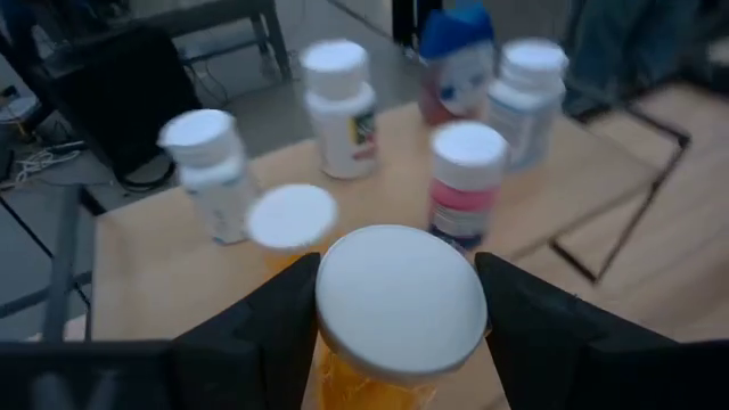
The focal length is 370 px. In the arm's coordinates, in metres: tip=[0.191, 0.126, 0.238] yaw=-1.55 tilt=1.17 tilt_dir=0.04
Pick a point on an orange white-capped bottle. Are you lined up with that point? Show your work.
Orange white-capped bottle: pixel (393, 313)
Where the gripper would land if it went straight down: (401, 272)
Error right in the picture ≈ -0.003 m
Error up in the picture ≈ -0.019 m
Picture right, in the arm's axes = (cos(yaw), sin(yaw)) = (cos(-1.55), sin(-1.55)) = (0.021, -1.000)
Picture up, in the arm's axes = (-sin(yaw), cos(yaw)) = (1.000, 0.021)
Move = error right · picture right + error up · picture up = -0.003 · (0.021, -1.000) + (-0.019) · (1.000, 0.021) = (-0.019, 0.003) m
Target = tip + move = (0.191, 0.126) + (-0.019, 0.003) = (0.172, 0.129) m
Distance to move = √((-0.019)² + 0.003²) = 0.019 m
Lined up (within 0.02 m)? 0.019 < 0.02, so yes
